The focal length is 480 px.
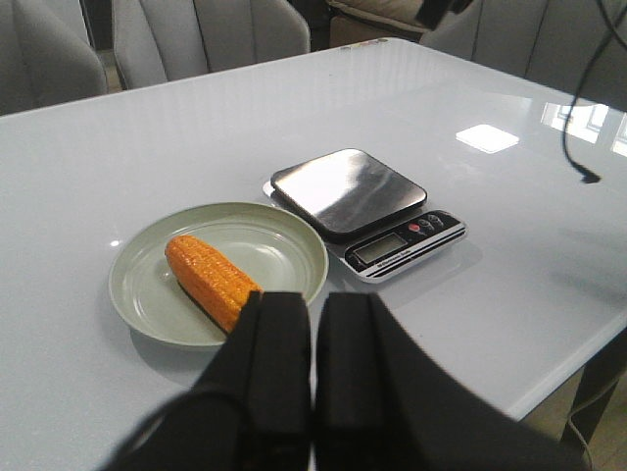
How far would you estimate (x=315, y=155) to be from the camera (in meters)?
0.679

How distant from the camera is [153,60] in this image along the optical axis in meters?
1.116

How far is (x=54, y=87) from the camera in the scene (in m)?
0.993

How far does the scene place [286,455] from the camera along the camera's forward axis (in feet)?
0.239

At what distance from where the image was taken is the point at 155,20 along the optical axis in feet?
3.663

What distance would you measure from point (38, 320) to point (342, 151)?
1.220ft

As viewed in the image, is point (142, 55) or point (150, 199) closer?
point (150, 199)

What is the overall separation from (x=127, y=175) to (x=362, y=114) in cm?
38.2

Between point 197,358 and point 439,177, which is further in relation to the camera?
point 439,177

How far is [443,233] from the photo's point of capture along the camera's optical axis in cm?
49.3

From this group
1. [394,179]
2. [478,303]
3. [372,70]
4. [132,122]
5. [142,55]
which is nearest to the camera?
[478,303]

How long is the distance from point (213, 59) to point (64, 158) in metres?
0.658

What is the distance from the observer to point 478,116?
0.795m

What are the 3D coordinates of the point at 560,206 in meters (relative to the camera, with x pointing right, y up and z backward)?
(0.295, 0.009, -0.580)

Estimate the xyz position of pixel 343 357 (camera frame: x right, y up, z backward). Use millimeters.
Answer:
(5, -27, -90)

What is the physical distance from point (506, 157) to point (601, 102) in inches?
20.13

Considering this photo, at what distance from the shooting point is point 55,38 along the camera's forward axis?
3.162 ft

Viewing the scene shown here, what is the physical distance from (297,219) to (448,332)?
0.182 metres

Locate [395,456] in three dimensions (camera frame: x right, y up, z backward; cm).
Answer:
(1.2, -3.5, -7.0)

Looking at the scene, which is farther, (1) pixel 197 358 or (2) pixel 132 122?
(2) pixel 132 122

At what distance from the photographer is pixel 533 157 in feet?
2.232

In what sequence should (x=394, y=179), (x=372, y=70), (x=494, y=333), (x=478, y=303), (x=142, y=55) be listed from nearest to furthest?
1. (x=494, y=333)
2. (x=478, y=303)
3. (x=394, y=179)
4. (x=372, y=70)
5. (x=142, y=55)

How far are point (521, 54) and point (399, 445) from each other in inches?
46.77
